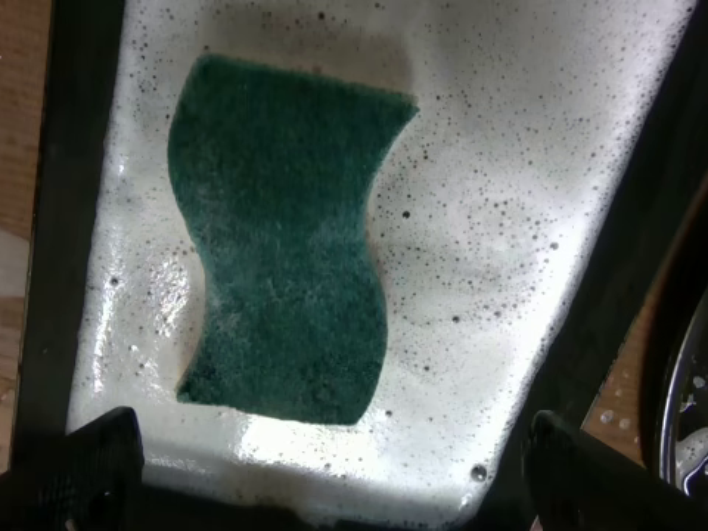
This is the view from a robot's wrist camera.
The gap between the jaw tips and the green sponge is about 9 cm.
